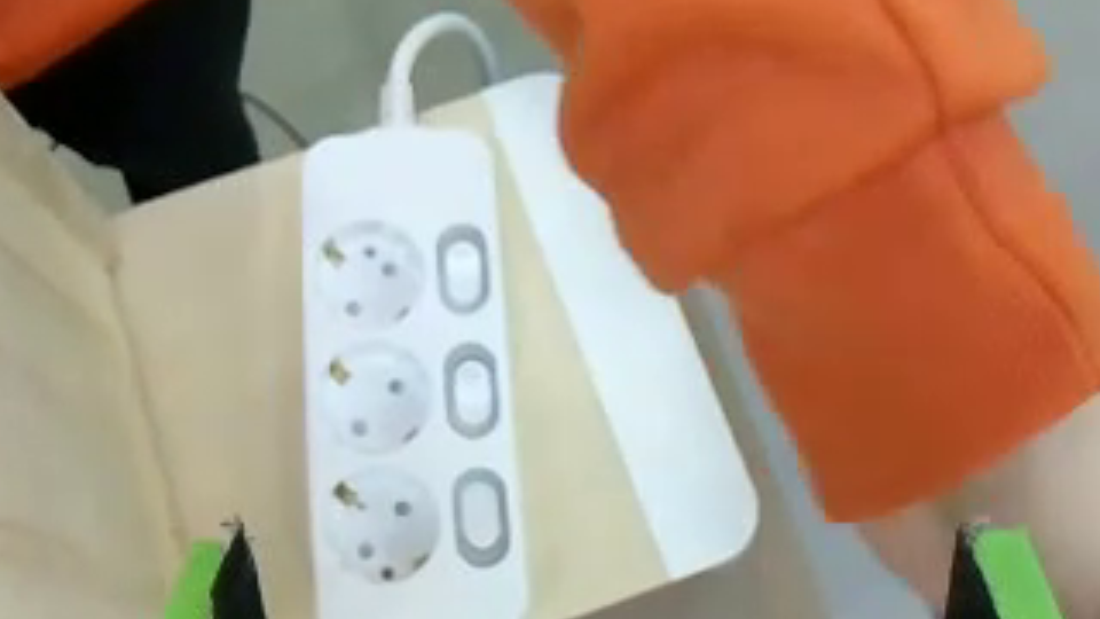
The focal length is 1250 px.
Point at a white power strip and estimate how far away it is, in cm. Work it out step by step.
Pixel: (407, 328)
Opposite edges: (308, 394), (510, 379)
Apparent span = sqrt((510 - 308)^2 + (394 - 379)^2) = 203 px
True span: about 6.9 cm
Depth = focal length * true span / apparent span = 1250 * 6.9 / 203 = 42.5 cm
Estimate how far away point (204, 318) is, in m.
0.450
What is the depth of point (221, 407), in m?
0.440
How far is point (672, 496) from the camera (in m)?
0.439
